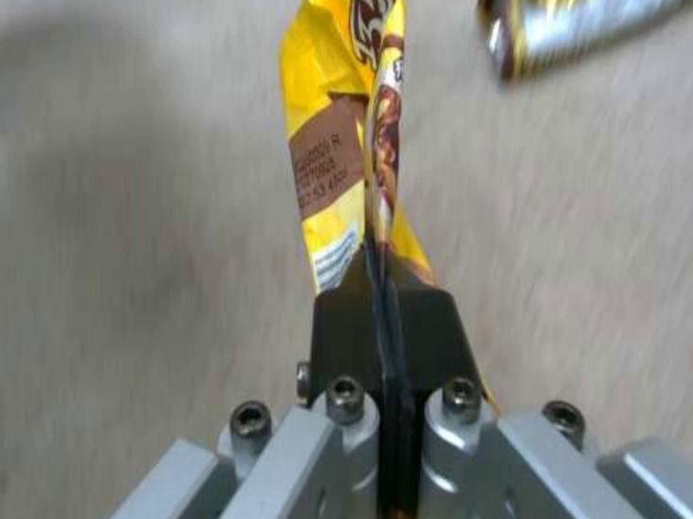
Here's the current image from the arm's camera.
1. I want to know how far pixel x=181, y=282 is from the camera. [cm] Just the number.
22.8
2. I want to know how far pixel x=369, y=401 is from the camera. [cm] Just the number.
9.5
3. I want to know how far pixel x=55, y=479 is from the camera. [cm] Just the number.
18.1
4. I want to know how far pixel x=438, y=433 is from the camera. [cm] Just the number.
8.9
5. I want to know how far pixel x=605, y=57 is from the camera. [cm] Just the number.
32.1
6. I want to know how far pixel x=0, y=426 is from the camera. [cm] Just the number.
19.3
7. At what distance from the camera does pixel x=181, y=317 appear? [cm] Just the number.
21.7
